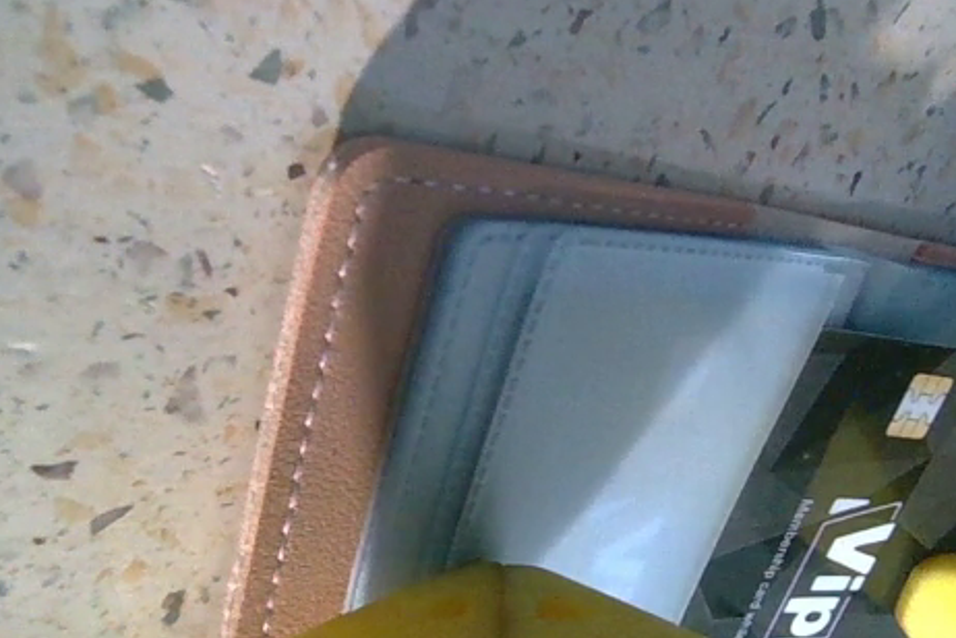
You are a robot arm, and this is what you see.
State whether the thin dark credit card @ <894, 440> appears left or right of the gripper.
right
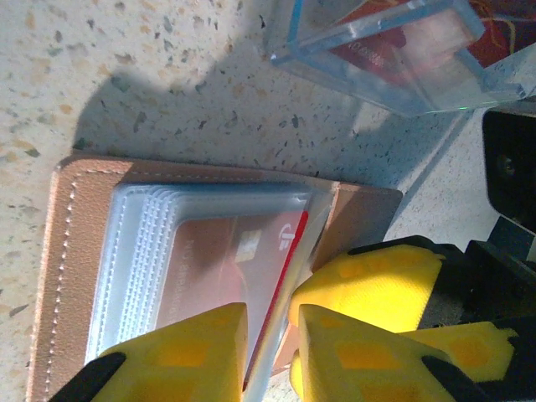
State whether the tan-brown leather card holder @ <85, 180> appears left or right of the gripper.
left
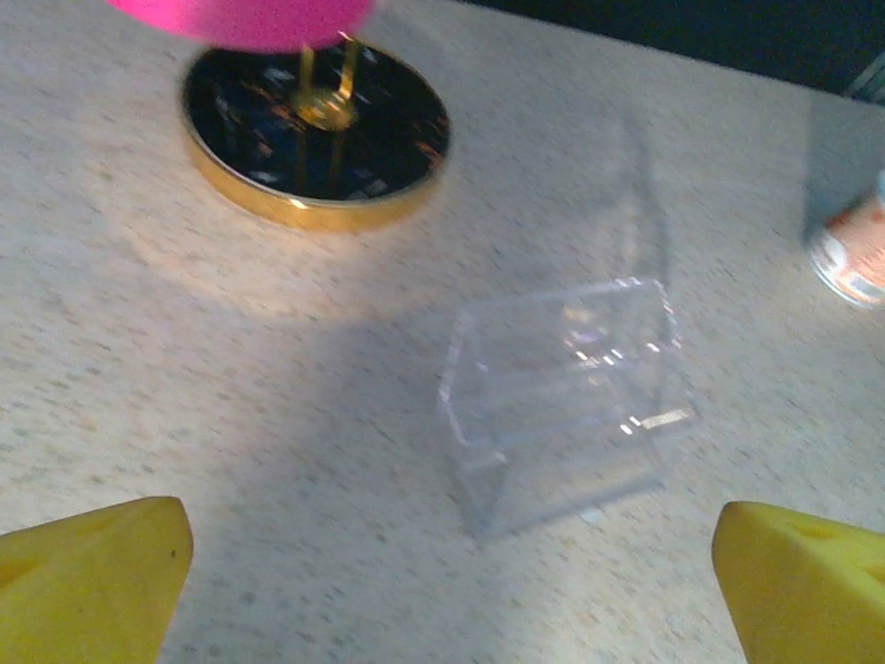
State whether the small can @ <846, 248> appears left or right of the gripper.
right
